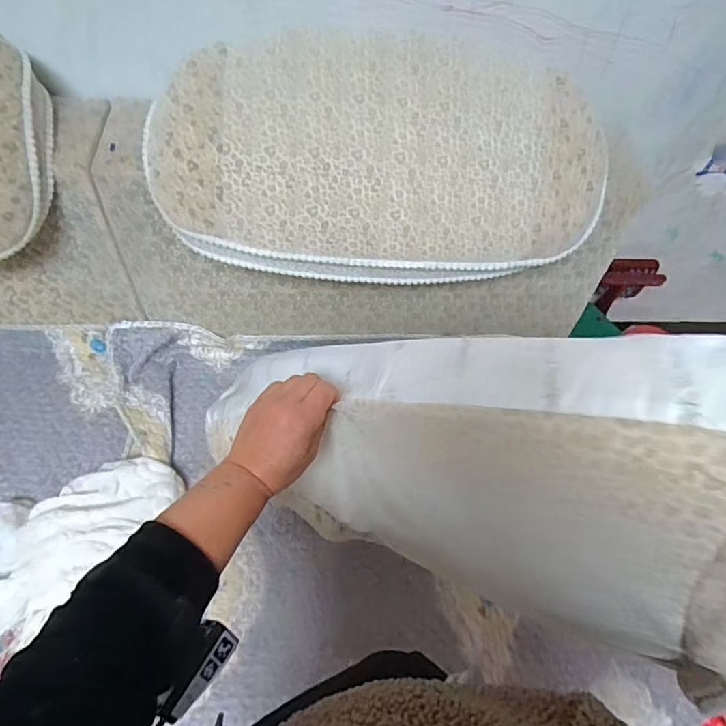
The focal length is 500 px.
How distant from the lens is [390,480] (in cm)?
53.4

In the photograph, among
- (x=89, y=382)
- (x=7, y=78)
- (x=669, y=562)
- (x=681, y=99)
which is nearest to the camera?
(x=669, y=562)

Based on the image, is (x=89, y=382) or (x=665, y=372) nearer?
(x=665, y=372)

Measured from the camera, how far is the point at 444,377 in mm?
419

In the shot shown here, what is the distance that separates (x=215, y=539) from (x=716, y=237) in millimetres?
1392

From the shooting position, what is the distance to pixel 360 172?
0.717 metres

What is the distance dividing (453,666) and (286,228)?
0.751 m

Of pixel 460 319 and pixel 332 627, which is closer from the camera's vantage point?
pixel 332 627

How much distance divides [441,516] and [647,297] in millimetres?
1229

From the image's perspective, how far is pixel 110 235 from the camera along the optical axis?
2.956 ft

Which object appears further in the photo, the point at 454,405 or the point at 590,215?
the point at 590,215

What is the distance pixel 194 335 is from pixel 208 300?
4.40 inches

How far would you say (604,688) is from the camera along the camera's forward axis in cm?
83.2

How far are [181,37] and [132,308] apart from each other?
20.09 inches

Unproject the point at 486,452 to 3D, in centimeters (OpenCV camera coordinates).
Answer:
(9.4, 6.8, 37.7)

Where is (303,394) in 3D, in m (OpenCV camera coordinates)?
(-0.058, 0.031, 0.483)

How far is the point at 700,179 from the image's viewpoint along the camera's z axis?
109.0 centimetres

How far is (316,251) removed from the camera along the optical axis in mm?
771

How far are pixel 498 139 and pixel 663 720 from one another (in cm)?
98.4

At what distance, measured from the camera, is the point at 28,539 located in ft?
2.626

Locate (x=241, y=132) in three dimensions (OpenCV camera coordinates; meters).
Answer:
(-0.172, -0.325, 0.699)

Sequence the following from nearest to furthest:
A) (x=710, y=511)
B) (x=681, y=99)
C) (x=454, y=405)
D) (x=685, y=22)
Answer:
(x=710, y=511) → (x=454, y=405) → (x=685, y=22) → (x=681, y=99)

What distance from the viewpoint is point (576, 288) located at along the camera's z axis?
1.047 metres
